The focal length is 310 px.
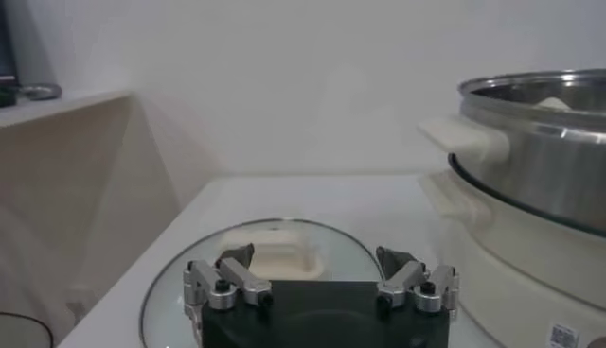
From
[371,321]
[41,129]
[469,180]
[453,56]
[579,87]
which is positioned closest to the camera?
[371,321]

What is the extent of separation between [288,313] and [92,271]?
94.6cm

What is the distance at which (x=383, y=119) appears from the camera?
628 millimetres

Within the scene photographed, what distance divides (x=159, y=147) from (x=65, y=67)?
0.251 metres

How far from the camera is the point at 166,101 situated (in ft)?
2.176

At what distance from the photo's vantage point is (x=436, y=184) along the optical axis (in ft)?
1.007

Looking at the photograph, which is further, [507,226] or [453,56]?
[453,56]

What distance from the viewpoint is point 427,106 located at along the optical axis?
609 mm

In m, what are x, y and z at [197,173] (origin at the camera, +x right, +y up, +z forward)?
(-0.247, 0.004, 0.717)

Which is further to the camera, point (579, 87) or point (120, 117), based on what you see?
point (120, 117)

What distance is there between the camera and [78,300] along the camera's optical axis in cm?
90.3

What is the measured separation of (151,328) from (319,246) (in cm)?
22.4

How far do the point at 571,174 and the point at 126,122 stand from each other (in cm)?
76.0

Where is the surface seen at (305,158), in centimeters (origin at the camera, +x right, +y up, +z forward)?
(0.2, 3.7, 67.6)

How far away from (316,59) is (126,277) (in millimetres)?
484

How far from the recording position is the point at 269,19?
58.3 centimetres

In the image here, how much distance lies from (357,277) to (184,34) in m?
0.553

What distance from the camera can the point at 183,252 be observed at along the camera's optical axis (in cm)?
45.2

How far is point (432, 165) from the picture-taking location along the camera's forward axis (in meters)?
0.650

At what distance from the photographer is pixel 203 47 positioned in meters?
0.615

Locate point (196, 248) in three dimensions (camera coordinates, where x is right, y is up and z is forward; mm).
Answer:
(-160, -108, 460)

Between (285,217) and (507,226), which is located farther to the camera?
(285,217)

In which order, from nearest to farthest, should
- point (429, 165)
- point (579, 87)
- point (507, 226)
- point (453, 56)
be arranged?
1. point (507, 226)
2. point (579, 87)
3. point (453, 56)
4. point (429, 165)
